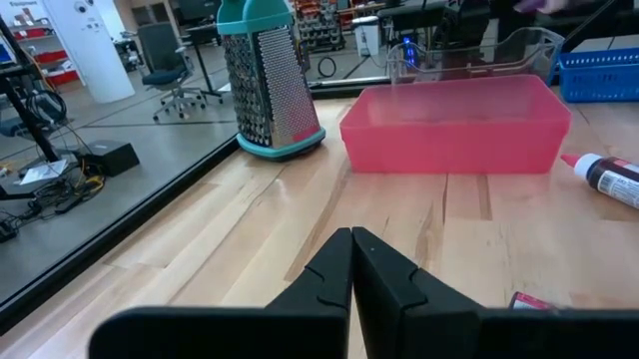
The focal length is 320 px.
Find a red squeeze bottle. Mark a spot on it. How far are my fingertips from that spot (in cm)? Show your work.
Where the fingertips would meet: pixel (352, 239), depth ≈ 11.0 cm
Red squeeze bottle: pixel (611, 175), depth ≈ 29.7 cm
Forward = object depth − fingertip depth = 29.7 − 11.0 = 18.7 cm
Right of the fingertips ≈ 25.8 cm
Down from the fingertips ≈ -2.6 cm
Total distance = √(forward² + right² + down²) = √(18.7² + 25.8² + (-2.6)²) = 32.0 cm
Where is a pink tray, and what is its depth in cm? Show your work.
Location: (477, 125)
Edges: (340, 124), (569, 124)
Size in the image = 569 − 340 = 229 px
Physical size ≈ 24.7 cm
Distance from the camera = focal length × physical size ÷ size in the image = 320 × 24.7 ÷ 229 = 34.5 cm
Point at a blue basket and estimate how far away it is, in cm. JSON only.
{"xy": [600, 73], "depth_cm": 46.7}
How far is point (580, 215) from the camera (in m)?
0.295
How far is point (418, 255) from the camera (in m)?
0.287
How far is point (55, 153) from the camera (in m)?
3.142
